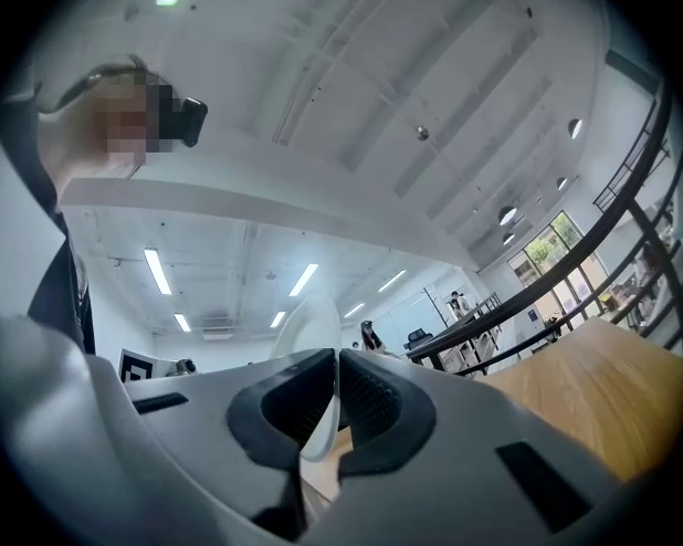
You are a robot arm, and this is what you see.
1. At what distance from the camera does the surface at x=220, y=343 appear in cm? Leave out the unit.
502
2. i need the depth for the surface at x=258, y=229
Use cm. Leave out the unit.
288
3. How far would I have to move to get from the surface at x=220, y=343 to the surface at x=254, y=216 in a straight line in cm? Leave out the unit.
617
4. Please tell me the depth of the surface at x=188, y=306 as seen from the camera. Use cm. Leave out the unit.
382
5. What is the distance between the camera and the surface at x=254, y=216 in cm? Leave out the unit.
113
